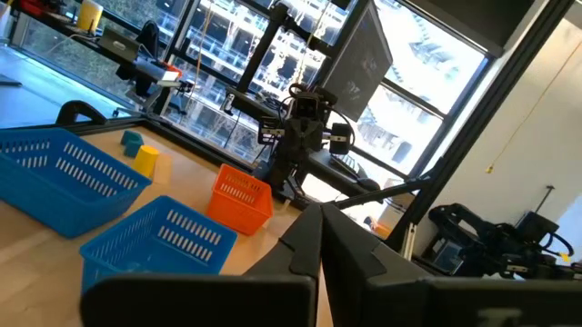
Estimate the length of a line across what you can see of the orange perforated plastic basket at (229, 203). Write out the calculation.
Real size ≈ 11.0 cm
Opposite edges: (212, 189), (270, 215)
Size in pixels = √((270 − 212)² + (215 − 189)²) = 64 px
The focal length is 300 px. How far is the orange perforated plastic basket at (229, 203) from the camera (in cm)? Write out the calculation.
Distance from the camera = focal length × real size / size in pixels = 300 × 11.0 / 64 = 51.6 cm
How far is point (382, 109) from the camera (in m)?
3.531
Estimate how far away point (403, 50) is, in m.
3.355
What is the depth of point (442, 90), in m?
3.393
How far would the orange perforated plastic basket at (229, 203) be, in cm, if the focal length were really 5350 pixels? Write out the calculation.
Distance from the camera = focal length × real size / size in pixels = 5350 × 11.0 / 64 = 919.5 cm
